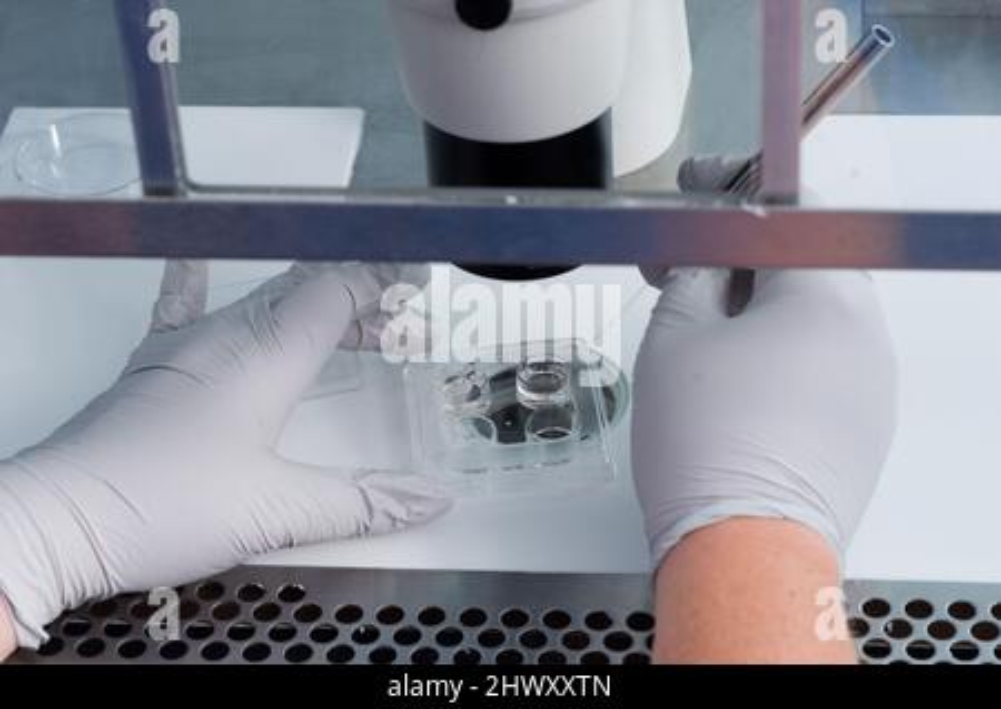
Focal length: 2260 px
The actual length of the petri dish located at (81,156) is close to 57mm.
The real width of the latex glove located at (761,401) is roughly 100mm.
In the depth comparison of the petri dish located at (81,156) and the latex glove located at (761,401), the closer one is the latex glove.
